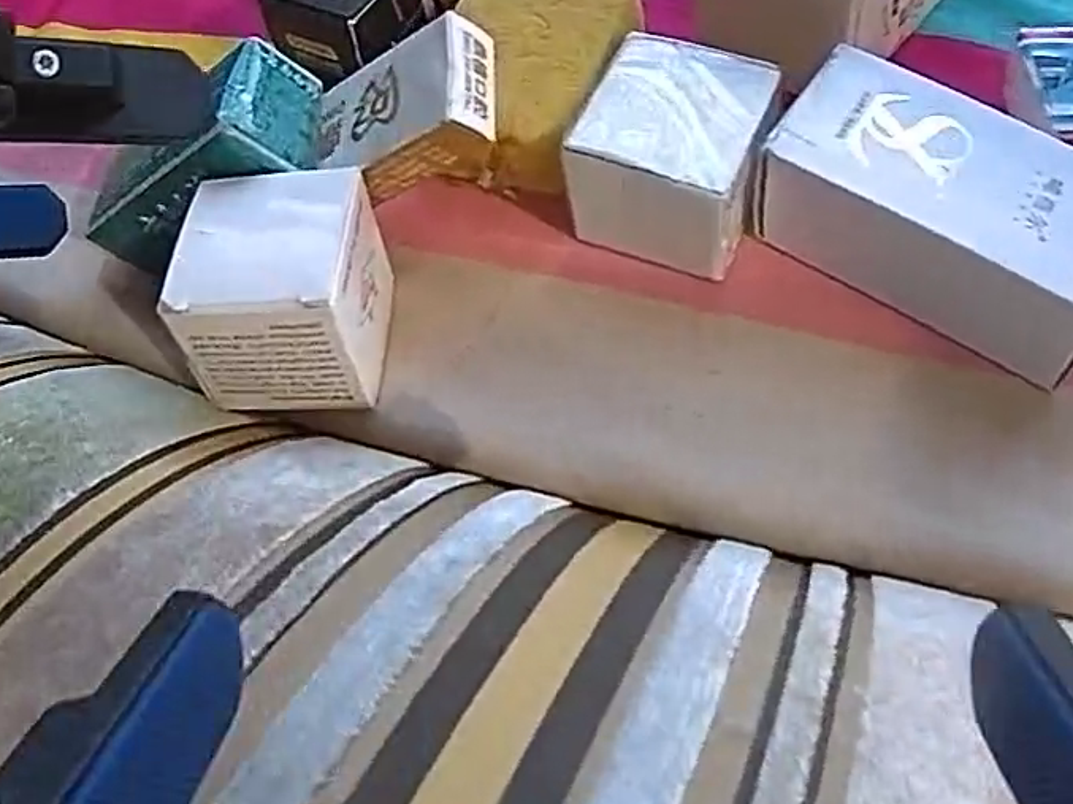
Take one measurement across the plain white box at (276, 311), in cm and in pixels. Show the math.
True size ≈ 5.4 cm
Edges: (269, 174), (282, 412)
Size in pixels = √((282 − 269)² + (412 − 174)²) = 238 px
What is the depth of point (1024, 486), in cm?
20.1
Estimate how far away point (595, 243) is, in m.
0.240
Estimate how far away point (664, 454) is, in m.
0.213
